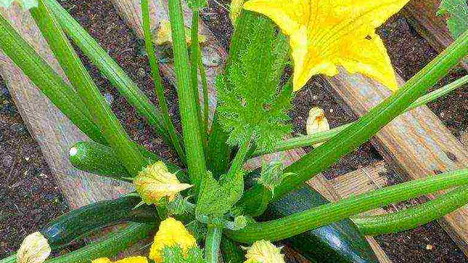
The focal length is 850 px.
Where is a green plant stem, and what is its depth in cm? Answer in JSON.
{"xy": [335, 130], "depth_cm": 95.5}
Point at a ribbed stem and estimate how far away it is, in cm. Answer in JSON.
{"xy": [88, 90], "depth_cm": 79.3}
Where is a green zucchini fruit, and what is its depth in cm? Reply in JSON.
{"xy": [111, 161], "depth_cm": 92.0}
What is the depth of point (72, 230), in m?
0.89
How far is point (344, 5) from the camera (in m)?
0.73
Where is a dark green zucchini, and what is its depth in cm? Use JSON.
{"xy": [96, 219], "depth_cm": 89.6}
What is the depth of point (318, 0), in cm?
72.6
